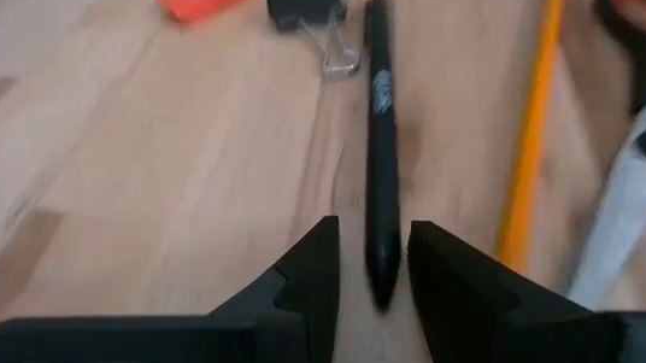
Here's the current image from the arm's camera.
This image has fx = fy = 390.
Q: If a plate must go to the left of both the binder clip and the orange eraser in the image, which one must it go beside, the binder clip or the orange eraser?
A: the orange eraser
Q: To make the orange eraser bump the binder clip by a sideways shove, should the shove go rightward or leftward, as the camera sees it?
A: rightward
